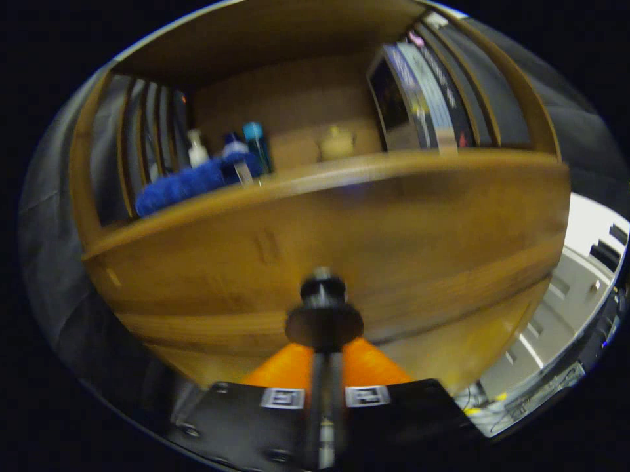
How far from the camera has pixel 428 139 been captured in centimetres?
25.3

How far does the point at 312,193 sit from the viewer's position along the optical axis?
12.5 cm

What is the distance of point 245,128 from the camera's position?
38.7 centimetres

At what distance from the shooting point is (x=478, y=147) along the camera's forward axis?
9.38 inches

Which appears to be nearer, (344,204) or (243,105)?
(344,204)

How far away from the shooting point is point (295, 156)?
1.540 feet

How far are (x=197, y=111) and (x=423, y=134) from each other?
0.546m

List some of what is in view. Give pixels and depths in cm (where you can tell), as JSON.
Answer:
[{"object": "blue cloth", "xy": [178, 187], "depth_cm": 23.7}, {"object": "blue-capped bottle", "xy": [256, 145], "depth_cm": 40.3}, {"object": "countertop", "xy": [355, 167]}, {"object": "pale small jar", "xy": [337, 143], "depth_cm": 36.3}, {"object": "dark framed panel", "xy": [390, 94], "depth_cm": 28.1}, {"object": "white pump bottle", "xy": [197, 149], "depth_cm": 40.6}]

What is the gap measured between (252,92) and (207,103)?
0.132m

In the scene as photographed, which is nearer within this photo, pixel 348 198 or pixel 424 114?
pixel 348 198

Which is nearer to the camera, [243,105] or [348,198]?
[348,198]

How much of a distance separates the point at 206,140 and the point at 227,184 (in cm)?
33.3

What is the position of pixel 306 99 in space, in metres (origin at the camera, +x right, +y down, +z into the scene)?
(-0.026, -0.378, 0.417)

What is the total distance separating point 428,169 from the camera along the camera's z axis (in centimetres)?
11.7

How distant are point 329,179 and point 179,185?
0.732 ft

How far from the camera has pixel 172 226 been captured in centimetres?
13.2

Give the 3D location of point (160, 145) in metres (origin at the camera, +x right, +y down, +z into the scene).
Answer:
(-0.314, -0.212, 0.309)

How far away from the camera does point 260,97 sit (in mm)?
413
